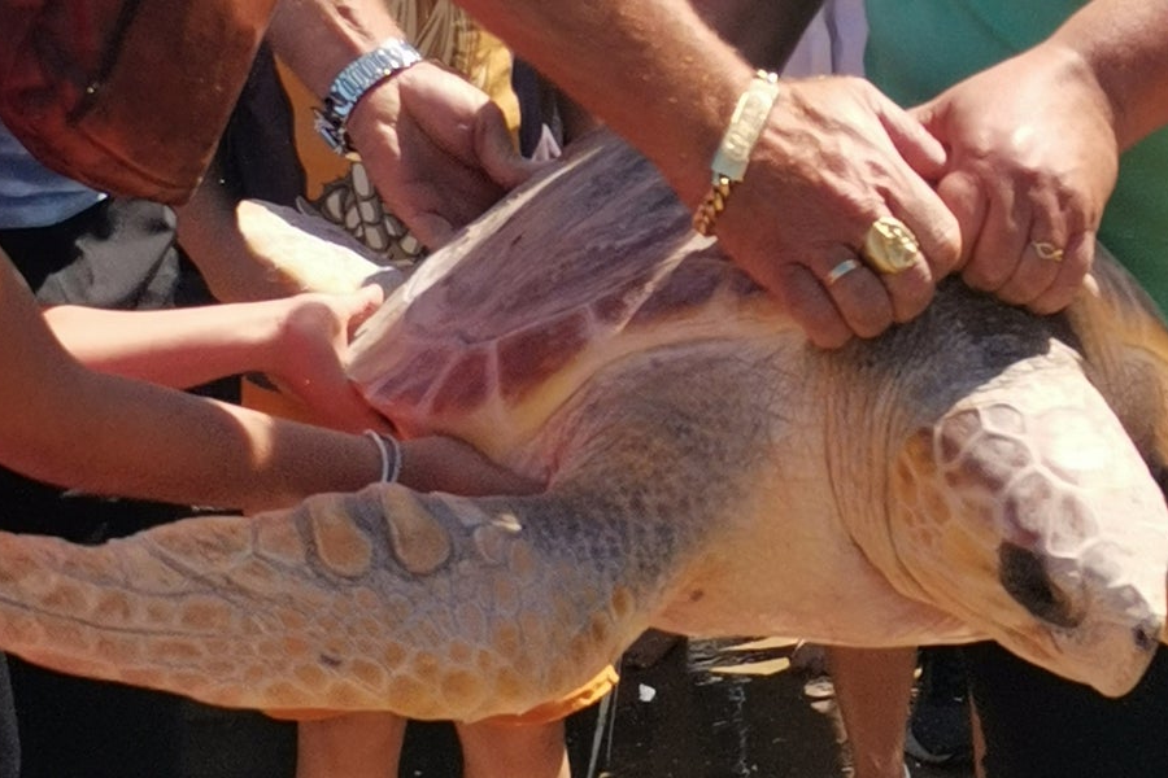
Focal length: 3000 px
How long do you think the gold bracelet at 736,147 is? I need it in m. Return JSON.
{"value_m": 0.07}
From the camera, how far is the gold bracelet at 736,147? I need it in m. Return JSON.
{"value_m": 1.25}
